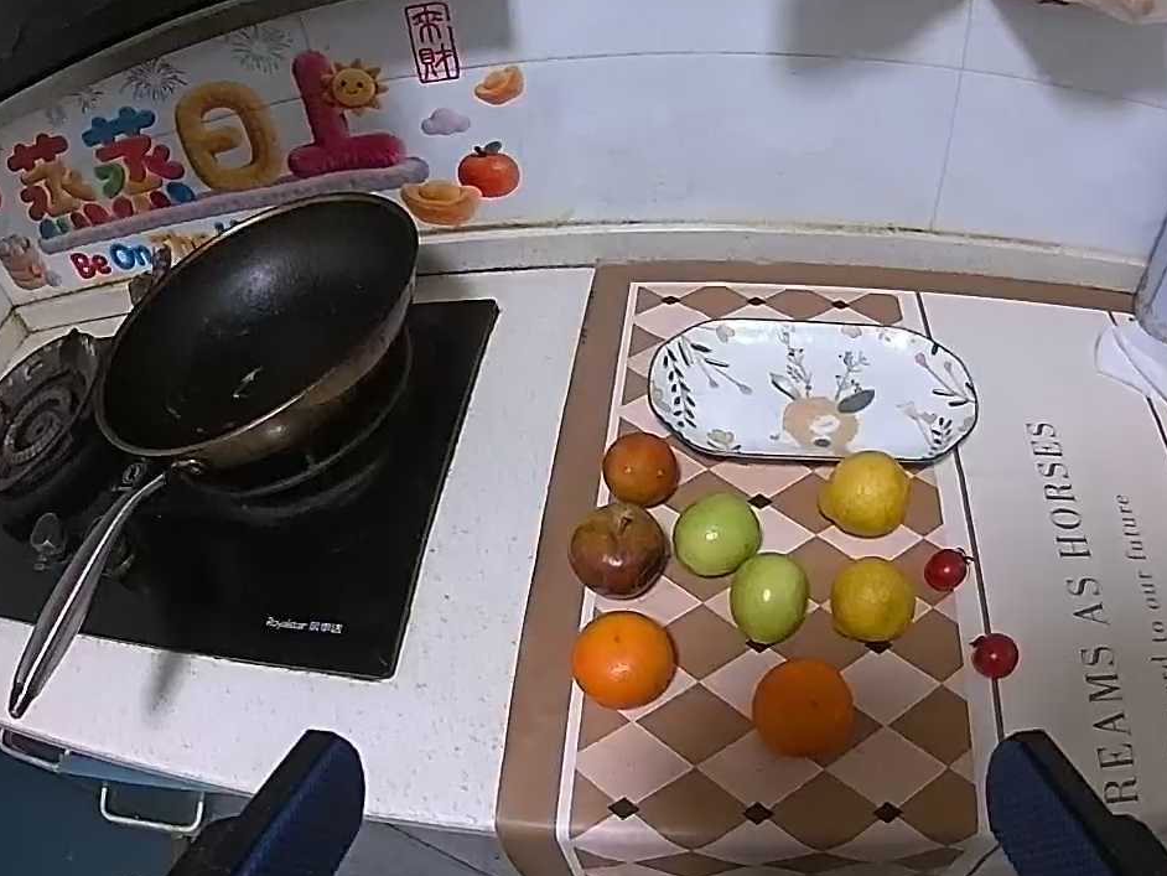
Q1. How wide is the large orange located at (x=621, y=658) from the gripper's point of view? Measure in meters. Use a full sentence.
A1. The width of the large orange located at (x=621, y=658) is 0.066 meters.

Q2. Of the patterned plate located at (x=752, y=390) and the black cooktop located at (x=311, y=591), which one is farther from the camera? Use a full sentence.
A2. Of the black cooktop located at (x=311, y=591) and the patterned plate located at (x=752, y=390), the one sitting further away is the patterned plate.

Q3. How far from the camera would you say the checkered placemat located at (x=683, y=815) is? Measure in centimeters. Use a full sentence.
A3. Along the camera's viewing axis, the checkered placemat located at (x=683, y=815) is 44.7 centimeters out.

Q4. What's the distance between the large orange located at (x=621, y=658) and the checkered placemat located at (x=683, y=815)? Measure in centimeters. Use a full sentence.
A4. The segment joining the large orange located at (x=621, y=658) and the checkered placemat located at (x=683, y=815) has a length of 10.7 centimeters.

